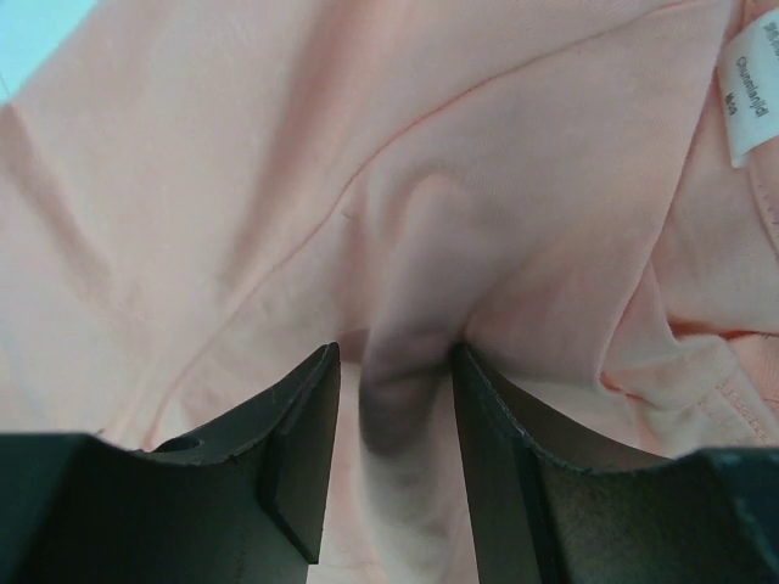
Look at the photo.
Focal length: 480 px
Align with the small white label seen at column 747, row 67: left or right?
right
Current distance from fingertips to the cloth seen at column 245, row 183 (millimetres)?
71
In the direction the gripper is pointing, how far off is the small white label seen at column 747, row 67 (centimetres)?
2.5
